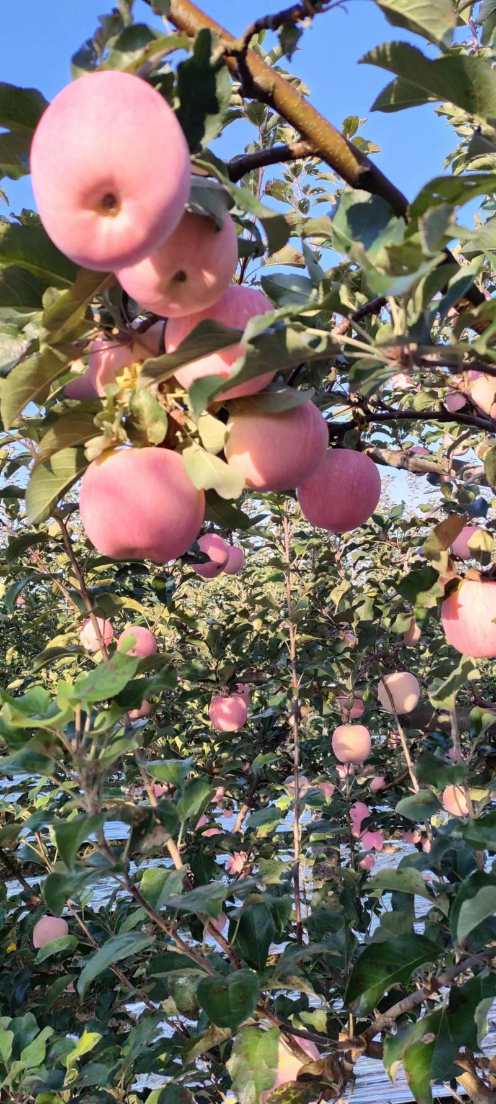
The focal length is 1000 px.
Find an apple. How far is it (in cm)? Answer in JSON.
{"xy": [108, 169], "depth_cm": 44.1}
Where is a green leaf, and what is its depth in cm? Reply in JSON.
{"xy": [202, 93], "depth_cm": 47.2}
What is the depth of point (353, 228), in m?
0.501
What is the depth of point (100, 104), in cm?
43.6
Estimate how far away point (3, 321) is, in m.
0.556
